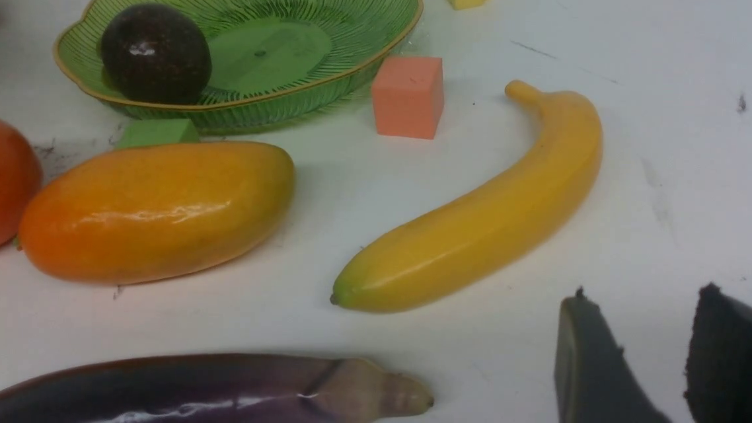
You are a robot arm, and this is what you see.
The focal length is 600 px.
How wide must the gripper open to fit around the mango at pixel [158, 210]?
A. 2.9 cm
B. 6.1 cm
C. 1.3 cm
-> B
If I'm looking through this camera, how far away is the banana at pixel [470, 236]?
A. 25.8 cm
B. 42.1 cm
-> A
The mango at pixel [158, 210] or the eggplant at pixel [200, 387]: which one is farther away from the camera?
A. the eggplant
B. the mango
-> B
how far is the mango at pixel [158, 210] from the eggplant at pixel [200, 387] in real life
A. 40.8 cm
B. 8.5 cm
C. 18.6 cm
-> B
